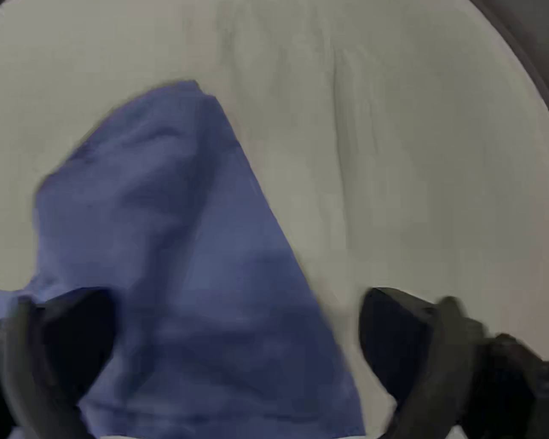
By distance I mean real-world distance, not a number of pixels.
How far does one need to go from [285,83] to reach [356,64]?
4.9cm

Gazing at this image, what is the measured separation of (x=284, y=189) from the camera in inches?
4.22

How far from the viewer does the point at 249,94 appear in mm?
107

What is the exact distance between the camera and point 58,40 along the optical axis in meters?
0.096

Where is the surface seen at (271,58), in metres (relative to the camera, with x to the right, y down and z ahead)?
(0.001, -0.083, 0.108)

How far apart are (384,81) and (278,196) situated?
9.0 centimetres

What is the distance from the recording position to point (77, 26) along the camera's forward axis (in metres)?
0.099

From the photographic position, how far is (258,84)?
0.107 meters

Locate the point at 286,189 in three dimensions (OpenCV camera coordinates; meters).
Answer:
(0.005, -0.013, 0.107)

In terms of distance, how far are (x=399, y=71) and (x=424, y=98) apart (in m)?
0.022

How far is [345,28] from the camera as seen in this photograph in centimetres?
11.6

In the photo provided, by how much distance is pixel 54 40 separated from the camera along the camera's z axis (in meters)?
0.096

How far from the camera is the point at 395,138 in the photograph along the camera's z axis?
112 millimetres

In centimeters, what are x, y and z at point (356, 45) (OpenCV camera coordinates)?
(5.5, -10.3, 11.9)

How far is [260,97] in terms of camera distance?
0.108 m

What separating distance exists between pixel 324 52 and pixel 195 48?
7.4 centimetres

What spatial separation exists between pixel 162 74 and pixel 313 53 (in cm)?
8.4
